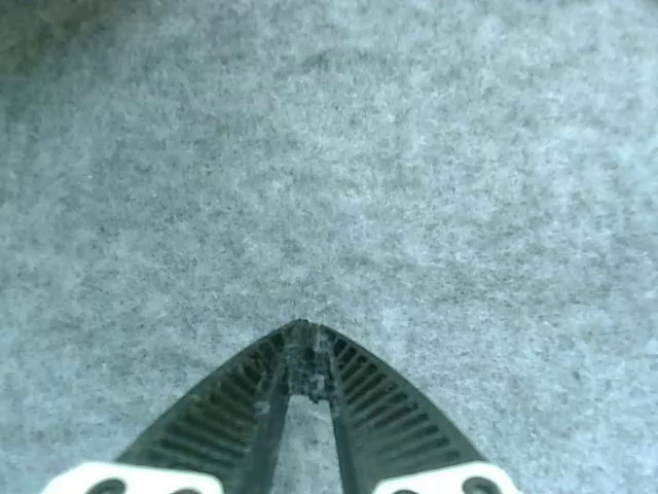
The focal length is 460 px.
Question: Say the depth of the spot at x=197, y=215.
[A] 14.5 cm [B] 7.3 cm [C] 28.7 cm
Answer: [A]

Question: I want to know how far the spot at x=635, y=62 is from the spot at x=98, y=160.
[A] 11.8 cm [B] 17.3 cm
Answer: [B]

Question: Can you tell how far the spot at x=635, y=62 is from the camera?
[A] 14.6 cm [B] 80.6 cm [C] 45.6 cm [D] 25.8 cm
Answer: [A]

Question: the depth at the spot at x=101, y=383?
[A] 13.8 cm [B] 6.4 cm
Answer: [A]

Question: how about the spot at x=98, y=160, is it farther than 30 cm from the camera
[A] No [B] Yes
Answer: [A]

Question: please estimate depth for the spot at x=204, y=135
[A] 10.2 cm [B] 14.9 cm
Answer: [B]

Question: Depth reading at the spot at x=472, y=364?
[A] 8.0 cm [B] 13.4 cm [C] 22.5 cm
Answer: [B]

